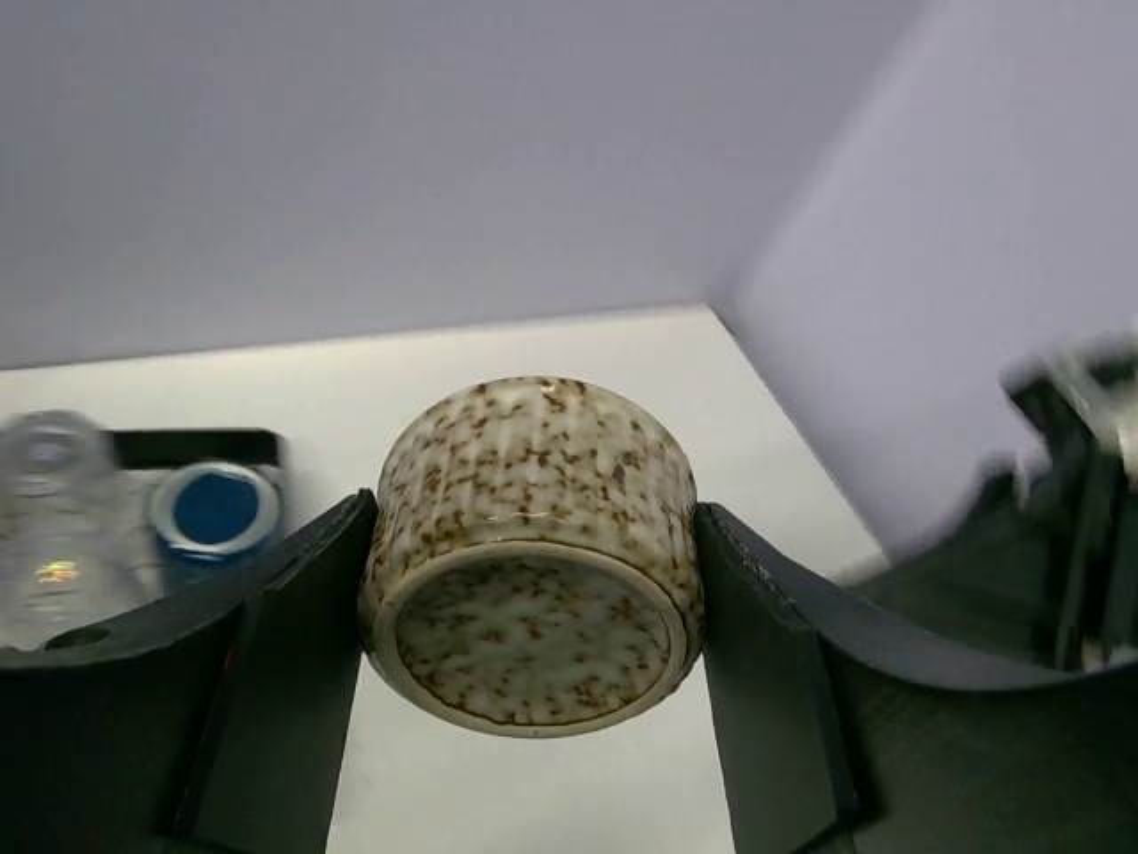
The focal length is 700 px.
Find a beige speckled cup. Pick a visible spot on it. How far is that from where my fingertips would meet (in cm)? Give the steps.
Where the fingertips would meet: pixel (538, 514), depth: about 14.9 cm
Beige speckled cup: pixel (530, 595), depth: about 9.3 cm
Ahead = object depth - fingertip depth = 9.3 - 14.9 = -5.6 cm
Right of the fingertips: about 0.1 cm
Down from the fingertips: about 0.4 cm
Straight-line distance = sqrt(ahead^2 + right^2 + down^2) = sqrt((-5.6)^2 + 0.1^2 + 0.4^2) = 5.6 cm
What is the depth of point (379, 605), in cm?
11.6
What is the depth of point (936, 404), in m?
0.759
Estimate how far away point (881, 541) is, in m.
0.849
